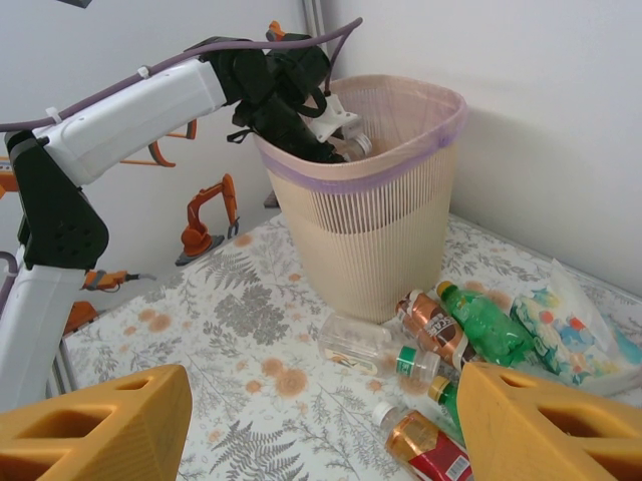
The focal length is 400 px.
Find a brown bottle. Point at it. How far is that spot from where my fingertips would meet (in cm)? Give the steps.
Where the fingertips would meet: at (324, 383), depth: about 9.4 cm
Brown bottle: at (437, 333), depth: about 52.8 cm
Ahead = object depth - fingertip depth = 52.8 - 9.4 = 43.4 cm
Right of the fingertips: about 15.5 cm
Down from the fingertips: about 9.1 cm
Total distance = sqrt(ahead^2 + right^2 + down^2) = sqrt(43.4^2 + 15.5^2 + 9.1^2) = 47.0 cm
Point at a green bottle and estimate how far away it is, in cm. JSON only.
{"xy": [500, 340], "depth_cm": 50.7}
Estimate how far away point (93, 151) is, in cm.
37.3
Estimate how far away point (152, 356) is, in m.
0.646
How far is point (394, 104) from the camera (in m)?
0.601
